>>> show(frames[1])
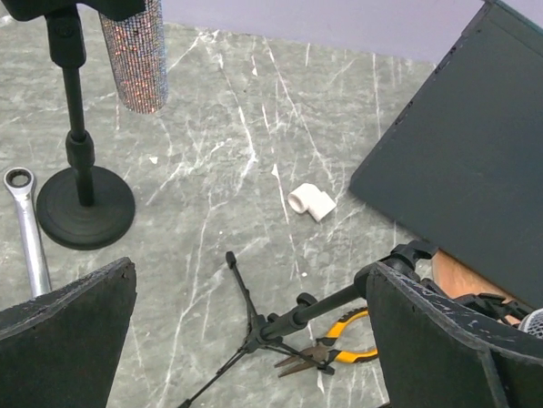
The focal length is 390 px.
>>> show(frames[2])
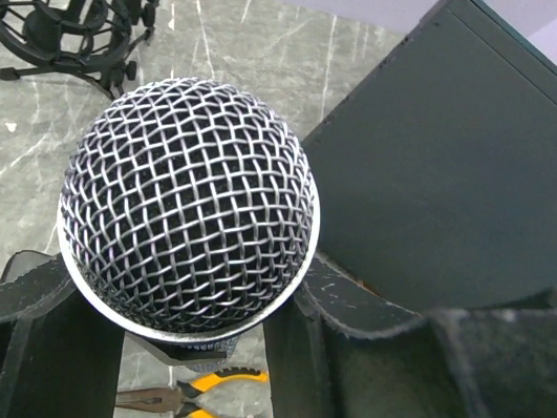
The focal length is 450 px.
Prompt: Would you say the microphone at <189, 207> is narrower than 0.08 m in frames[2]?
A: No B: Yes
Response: B

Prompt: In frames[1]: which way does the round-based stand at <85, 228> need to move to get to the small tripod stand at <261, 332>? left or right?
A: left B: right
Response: B

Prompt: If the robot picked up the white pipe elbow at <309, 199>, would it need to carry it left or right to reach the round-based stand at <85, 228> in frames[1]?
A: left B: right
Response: A

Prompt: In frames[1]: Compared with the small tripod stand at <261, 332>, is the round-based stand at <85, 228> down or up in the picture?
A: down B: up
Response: B

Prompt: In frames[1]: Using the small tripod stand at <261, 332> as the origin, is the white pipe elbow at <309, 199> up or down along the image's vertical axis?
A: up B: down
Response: A

